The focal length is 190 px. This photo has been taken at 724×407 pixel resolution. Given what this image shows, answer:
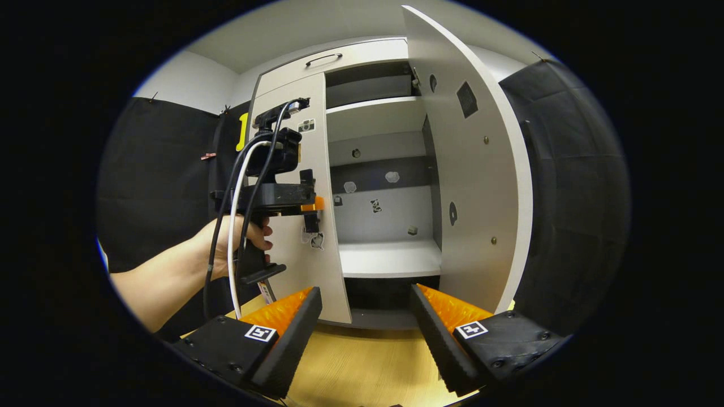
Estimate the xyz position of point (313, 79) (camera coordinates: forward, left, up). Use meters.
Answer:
(0.333, 0.125, 0.365)

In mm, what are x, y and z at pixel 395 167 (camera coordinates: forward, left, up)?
(595, -111, 158)

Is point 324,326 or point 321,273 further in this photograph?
point 324,326

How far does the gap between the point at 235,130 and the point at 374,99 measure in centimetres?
99.0

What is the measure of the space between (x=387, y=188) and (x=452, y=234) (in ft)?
1.24

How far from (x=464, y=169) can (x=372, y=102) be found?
0.978 ft

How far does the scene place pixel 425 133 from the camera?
0.50 m

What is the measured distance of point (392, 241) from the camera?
0.62 metres

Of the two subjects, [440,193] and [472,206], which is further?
[440,193]

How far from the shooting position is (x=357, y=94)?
1.689 feet

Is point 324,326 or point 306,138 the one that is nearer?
point 306,138

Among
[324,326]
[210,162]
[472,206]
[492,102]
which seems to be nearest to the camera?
[492,102]

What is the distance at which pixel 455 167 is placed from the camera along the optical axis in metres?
0.22

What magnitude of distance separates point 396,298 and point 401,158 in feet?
1.77

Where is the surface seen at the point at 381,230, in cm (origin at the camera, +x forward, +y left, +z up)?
(64.1, -6.6, -9.3)

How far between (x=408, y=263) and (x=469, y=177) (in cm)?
32.0

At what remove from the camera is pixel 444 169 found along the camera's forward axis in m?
0.28

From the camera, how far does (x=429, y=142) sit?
1.495 ft

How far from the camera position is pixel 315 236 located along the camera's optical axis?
1.244 feet

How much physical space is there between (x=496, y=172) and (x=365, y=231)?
0.57 m

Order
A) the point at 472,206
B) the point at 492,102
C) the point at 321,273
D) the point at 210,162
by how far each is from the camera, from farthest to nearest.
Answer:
the point at 210,162
the point at 321,273
the point at 472,206
the point at 492,102

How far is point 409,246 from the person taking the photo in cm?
54.6

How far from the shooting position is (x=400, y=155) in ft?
1.91
